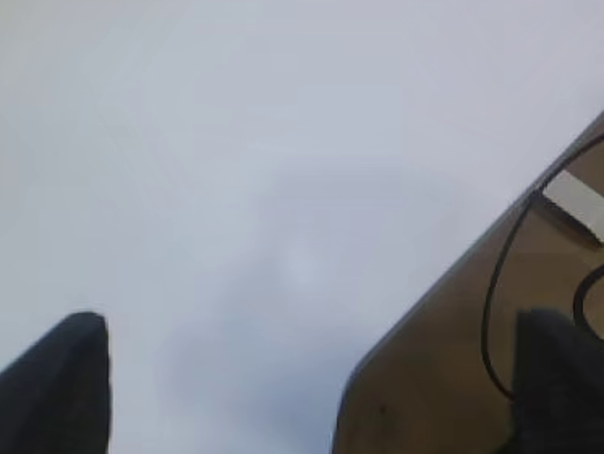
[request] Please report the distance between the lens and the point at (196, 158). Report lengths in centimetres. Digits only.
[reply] 39.3
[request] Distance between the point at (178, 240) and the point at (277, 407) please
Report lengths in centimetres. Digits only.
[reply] 8.9
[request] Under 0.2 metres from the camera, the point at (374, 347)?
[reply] No.
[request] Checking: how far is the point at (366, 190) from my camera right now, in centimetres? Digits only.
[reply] 38.7
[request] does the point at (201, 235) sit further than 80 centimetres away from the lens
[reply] No.
